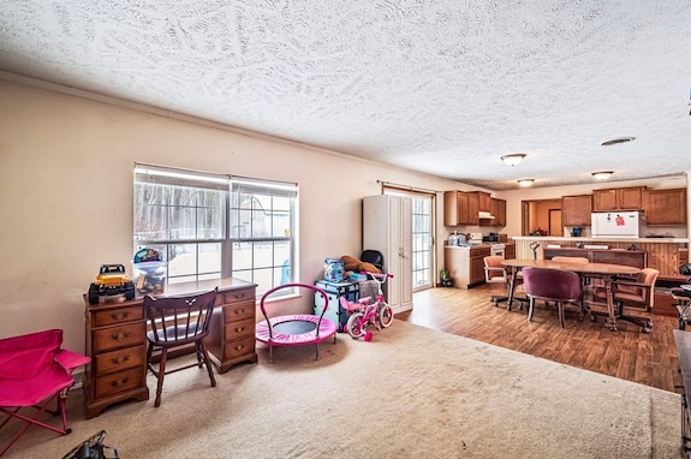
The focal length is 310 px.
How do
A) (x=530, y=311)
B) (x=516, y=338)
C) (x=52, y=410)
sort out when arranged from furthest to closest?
1. (x=530, y=311)
2. (x=516, y=338)
3. (x=52, y=410)

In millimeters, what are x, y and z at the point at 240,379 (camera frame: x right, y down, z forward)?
(-906, 1299, 2661)

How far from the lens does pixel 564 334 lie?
378 centimetres

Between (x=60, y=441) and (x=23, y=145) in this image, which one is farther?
(x=23, y=145)

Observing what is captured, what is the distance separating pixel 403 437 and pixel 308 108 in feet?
9.11

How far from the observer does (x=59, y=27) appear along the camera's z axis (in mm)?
1775

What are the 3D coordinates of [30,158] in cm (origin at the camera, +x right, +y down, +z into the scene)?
(-245, -56, 239)

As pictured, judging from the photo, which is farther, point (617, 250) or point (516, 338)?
point (617, 250)

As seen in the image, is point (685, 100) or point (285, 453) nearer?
point (285, 453)

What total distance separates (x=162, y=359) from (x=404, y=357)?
2152 millimetres

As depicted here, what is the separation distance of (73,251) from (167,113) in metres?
1.50

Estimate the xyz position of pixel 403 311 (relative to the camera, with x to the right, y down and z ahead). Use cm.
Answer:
(91, 129, 481)

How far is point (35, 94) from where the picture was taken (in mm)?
2412

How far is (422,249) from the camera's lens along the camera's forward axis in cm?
674

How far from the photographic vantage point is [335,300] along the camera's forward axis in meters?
3.87

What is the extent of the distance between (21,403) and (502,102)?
4079 millimetres

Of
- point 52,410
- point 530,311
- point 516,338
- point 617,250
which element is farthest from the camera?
point 617,250

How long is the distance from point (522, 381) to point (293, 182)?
3.26 metres

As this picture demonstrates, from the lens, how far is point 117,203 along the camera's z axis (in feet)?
9.12

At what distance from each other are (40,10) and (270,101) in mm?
1500

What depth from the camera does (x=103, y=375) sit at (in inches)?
85.5

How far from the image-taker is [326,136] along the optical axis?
12.6 ft

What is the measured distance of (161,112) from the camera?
9.84ft
